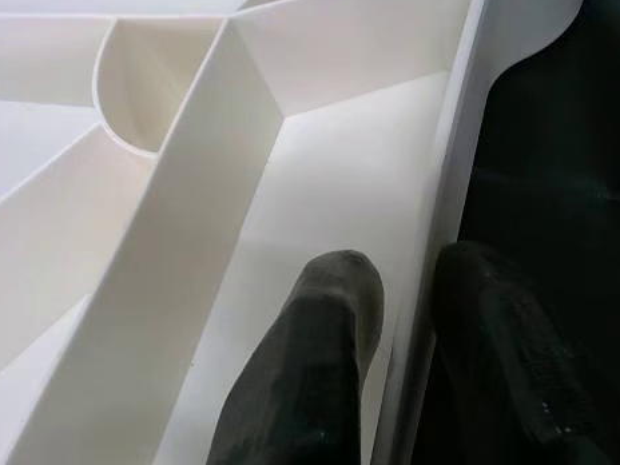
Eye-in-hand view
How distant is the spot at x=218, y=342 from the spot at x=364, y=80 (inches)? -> Approximately 3.2 inches.
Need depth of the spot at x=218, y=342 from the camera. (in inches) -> Looks like 5.3 inches.
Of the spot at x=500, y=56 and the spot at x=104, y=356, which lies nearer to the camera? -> Looks like the spot at x=104, y=356.
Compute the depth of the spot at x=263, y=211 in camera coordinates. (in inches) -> 6.0 inches.
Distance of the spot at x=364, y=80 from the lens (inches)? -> 6.0 inches from the camera.
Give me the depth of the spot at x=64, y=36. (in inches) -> About 6.7 inches.
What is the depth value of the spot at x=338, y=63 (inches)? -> Depth: 5.9 inches.
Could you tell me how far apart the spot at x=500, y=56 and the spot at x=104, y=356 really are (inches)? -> I'd say 4.5 inches.
